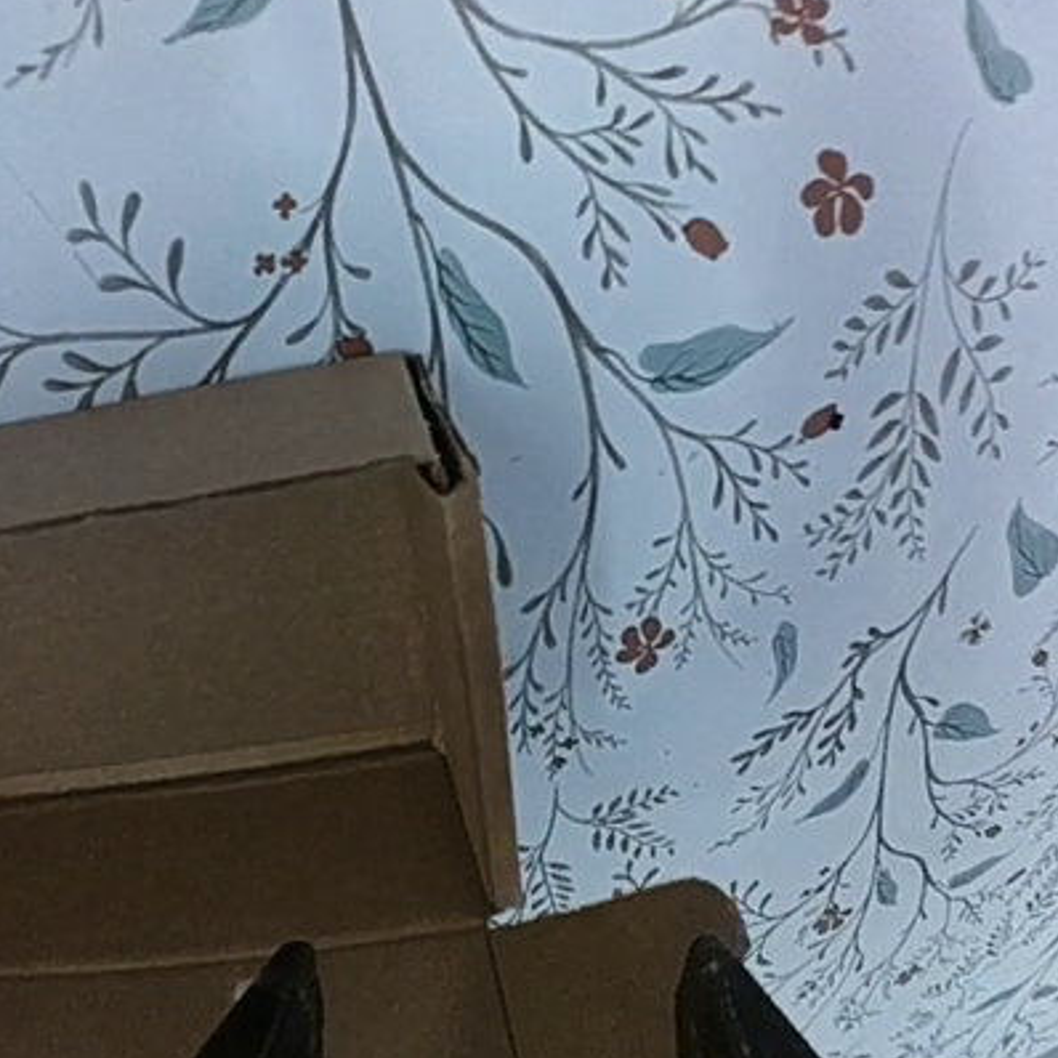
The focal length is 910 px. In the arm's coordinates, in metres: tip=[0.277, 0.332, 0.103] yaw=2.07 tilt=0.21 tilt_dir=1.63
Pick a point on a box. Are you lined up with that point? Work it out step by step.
Box: pixel (38, 719)
Where the gripper would land: (395, 548)
Gap right in the picture ≈ -0.083 m
Gap up in the picture ≈ -0.032 m
Picture right, in the arm's axes = (cos(yaw), sin(yaw)) = (cos(2.07), sin(2.07)) = (-0.479, 0.878)
Picture up, in the arm's axes = (-sin(yaw), cos(yaw)) = (-0.878, -0.479)
Move = gap right × picture right + gap up × picture up = -0.083 × (-0.479, 0.878) + (-0.032) × (-0.878, -0.479) = (0.068, -0.058) m
Goal = tip + move = (0.277, 0.332) + (0.068, -0.058) = (0.345, 0.274) m
Length of the move = √(0.068² + (-0.058)²) = 0.089 m
Lined up (within 0.02 m)? 0.089 ≥ 0.02, so no
